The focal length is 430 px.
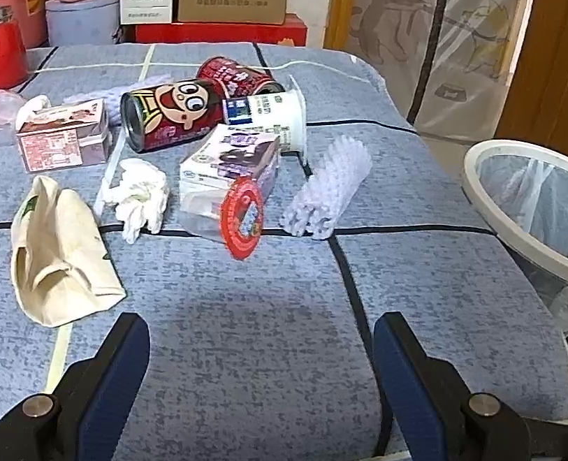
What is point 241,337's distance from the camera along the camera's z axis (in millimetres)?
212

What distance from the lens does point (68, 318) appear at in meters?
0.201

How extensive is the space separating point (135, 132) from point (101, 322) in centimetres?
17.8

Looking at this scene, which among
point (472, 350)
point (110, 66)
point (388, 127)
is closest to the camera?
point (472, 350)

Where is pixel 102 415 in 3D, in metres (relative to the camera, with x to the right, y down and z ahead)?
(-0.037, 0.039, 0.078)

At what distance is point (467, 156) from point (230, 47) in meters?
0.382

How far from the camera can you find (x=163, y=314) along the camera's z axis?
0.706 ft

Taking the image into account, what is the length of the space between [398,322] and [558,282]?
26.0 cm

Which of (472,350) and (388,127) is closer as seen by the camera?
(472,350)

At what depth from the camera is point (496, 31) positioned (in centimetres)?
135.1

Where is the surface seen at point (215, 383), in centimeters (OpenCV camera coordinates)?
(-3.1, 7.1, 19.0)

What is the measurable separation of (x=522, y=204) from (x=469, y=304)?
0.312 meters

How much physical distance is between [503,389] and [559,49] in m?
1.393

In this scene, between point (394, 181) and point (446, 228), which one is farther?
point (394, 181)

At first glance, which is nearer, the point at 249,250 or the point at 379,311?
the point at 379,311

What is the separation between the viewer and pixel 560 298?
292 mm

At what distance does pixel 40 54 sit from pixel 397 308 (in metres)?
0.600

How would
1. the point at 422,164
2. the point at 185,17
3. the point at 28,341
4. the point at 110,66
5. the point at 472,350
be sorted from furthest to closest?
the point at 185,17, the point at 110,66, the point at 422,164, the point at 472,350, the point at 28,341

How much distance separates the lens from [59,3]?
770 millimetres

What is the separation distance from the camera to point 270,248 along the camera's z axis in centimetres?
26.7

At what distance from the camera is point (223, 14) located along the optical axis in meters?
0.863

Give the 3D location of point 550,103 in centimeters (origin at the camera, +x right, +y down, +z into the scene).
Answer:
(89.5, -40.6, 118.7)

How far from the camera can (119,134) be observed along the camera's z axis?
361mm
